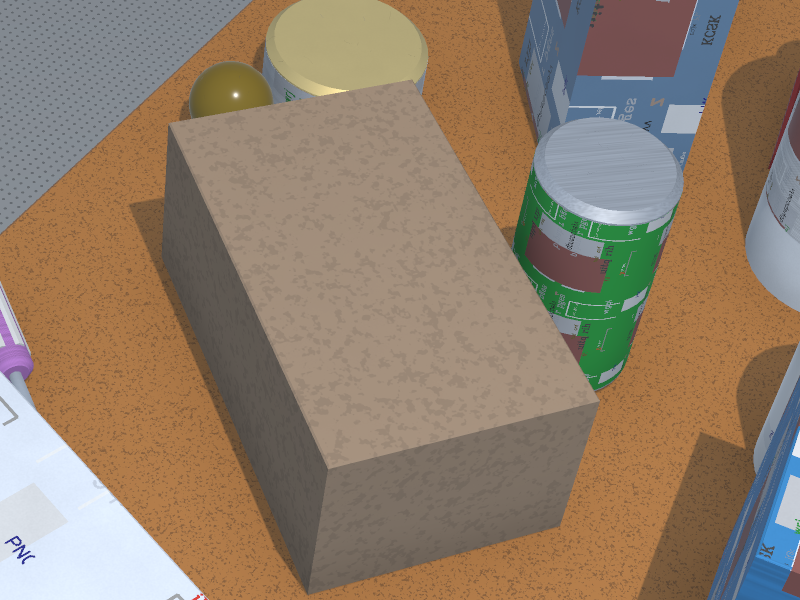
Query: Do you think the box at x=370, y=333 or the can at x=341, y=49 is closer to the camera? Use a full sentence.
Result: In the depth comparison of the box at x=370, y=333 and the can at x=341, y=49, the closer one is the box.
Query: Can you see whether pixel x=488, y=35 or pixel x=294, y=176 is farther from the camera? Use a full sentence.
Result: Of pixel x=488, y=35 and pixel x=294, y=176, the camera is farther from pixel x=488, y=35.
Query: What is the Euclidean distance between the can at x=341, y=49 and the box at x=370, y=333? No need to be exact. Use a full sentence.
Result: Taking depth into account, the can at x=341, y=49 and the box at x=370, y=333 are 25 centimeters apart.
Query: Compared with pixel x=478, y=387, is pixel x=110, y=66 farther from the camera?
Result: Yep
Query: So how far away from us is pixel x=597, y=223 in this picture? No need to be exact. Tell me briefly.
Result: The distance from the camera to pixel x=597, y=223 is 82 centimeters.
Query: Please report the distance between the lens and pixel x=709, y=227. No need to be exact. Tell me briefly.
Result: Pixel x=709, y=227 has a depth from the camera of 99 centimeters.
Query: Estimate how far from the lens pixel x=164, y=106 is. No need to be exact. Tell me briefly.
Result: In camera coordinates, pixel x=164, y=106 has a depth of 100 centimeters.
